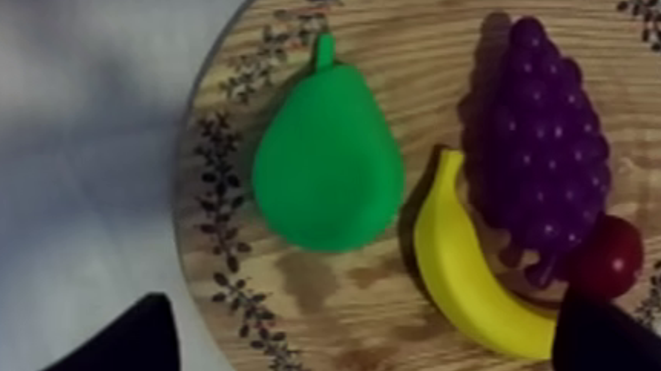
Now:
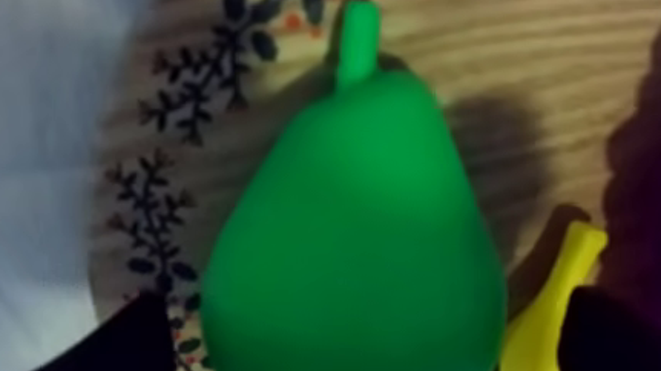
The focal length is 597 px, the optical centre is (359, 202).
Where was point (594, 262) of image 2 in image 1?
[461, 176]
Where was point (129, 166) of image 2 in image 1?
[210, 116]
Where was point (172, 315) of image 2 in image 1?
[222, 211]
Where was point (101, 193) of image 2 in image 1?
[194, 132]
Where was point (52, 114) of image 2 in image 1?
[165, 93]
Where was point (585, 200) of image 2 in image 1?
[450, 141]
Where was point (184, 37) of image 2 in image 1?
[244, 50]
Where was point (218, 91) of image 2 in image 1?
[258, 77]
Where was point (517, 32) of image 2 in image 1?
[401, 49]
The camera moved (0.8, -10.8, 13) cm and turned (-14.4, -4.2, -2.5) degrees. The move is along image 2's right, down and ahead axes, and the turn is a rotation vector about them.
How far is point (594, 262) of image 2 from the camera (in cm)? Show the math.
In image 1: (461, 176)
Lens distortion: too large to triangulate
Estimated depth ≈ 17.1 cm
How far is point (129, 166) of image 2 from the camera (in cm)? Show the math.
In image 1: (210, 116)
Lens distortion: too large to triangulate
Estimated depth ≈ 14.4 cm
